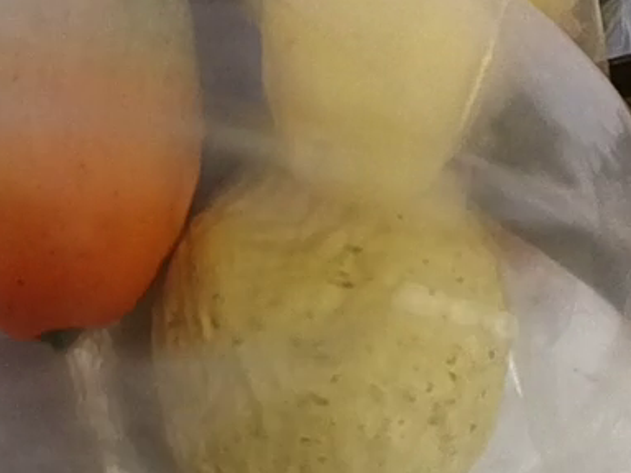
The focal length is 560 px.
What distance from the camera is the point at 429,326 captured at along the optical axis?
0.085 m

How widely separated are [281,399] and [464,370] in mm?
30

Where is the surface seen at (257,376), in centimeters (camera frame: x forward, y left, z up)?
(8.1, 0.9, -2.1)

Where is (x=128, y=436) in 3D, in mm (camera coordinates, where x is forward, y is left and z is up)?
(114, 42, -44)

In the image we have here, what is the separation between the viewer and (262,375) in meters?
0.081

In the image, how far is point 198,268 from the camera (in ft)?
0.277

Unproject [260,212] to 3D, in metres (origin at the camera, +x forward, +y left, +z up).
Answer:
(0.086, 0.009, 0.004)

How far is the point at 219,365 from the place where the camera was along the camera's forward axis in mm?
82

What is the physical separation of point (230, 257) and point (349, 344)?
0.022 metres

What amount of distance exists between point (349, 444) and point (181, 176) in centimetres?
4.9

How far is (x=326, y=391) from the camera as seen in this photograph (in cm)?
8.0

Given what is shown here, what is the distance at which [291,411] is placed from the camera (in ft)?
0.263

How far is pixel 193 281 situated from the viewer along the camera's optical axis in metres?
0.084

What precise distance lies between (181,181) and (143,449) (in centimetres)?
6.6

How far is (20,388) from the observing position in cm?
10.7

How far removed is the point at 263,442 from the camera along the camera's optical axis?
3.17 inches

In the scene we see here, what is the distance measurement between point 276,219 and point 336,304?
0.053 ft

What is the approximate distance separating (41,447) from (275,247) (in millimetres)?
73
